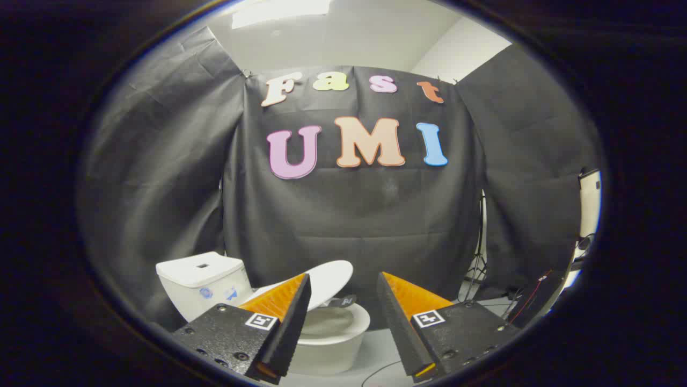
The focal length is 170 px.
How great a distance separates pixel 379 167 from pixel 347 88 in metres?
0.680

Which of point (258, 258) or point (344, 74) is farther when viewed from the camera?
point (344, 74)

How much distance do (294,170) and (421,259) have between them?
76.9cm

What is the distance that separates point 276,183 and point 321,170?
22.7cm

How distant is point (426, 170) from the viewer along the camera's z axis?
78.2 centimetres

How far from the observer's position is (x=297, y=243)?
0.726m

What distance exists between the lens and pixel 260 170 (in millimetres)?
776

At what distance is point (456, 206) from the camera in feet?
2.451

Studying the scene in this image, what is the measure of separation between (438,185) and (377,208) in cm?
34.0

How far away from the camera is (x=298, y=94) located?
901mm

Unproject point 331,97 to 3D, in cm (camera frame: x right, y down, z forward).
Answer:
(-10.0, -69.0, 88.1)

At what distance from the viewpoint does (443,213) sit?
0.737 m

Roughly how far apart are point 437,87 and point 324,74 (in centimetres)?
83.9

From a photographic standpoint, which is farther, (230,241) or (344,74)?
(344,74)

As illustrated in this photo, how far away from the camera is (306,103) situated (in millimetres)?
880

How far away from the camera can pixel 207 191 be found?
63.9 centimetres

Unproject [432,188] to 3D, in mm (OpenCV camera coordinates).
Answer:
(407, -44, 764)

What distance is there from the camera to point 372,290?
67.9cm

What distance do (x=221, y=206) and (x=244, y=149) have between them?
1.204ft

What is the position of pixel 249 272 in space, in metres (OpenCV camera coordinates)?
(-0.498, 0.439, 0.687)
